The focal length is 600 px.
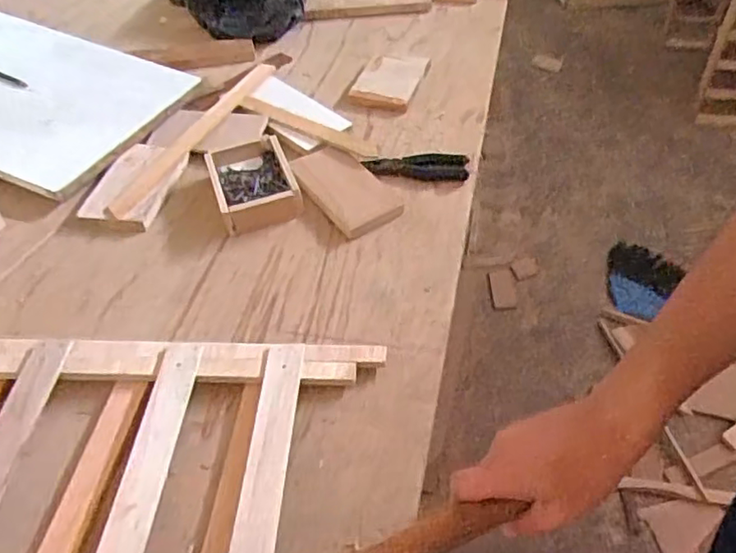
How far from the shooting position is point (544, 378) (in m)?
1.46

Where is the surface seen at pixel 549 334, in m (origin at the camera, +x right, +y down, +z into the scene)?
(0.471, 0.147, 1.528)

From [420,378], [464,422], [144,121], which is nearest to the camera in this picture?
[420,378]

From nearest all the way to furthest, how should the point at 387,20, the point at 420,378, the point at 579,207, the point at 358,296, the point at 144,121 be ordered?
1. the point at 420,378
2. the point at 358,296
3. the point at 144,121
4. the point at 387,20
5. the point at 579,207

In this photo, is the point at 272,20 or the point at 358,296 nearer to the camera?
the point at 358,296

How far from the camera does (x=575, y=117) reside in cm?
225.4

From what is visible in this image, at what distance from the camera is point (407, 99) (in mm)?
945

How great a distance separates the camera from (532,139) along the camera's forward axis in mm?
2110

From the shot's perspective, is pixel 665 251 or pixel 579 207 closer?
pixel 665 251

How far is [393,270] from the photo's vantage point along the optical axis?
0.72m

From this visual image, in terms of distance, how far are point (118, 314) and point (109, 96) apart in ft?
1.27

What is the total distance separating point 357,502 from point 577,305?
1156 mm

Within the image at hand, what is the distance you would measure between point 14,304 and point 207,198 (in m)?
0.23

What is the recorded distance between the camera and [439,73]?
997 millimetres

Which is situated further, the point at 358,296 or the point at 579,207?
the point at 579,207

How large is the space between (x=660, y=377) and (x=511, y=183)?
158.5cm

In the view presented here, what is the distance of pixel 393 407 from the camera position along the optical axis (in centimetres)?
61.2

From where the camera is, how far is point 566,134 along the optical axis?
2.19 meters

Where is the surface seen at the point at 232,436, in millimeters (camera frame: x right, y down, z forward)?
(-123, 148, 605)

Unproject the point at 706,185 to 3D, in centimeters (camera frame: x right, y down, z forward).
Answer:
(108.9, -29.0, 180.5)

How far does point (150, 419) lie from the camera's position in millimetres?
592

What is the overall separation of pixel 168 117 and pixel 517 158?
4.512 ft

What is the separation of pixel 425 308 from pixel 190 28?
885mm
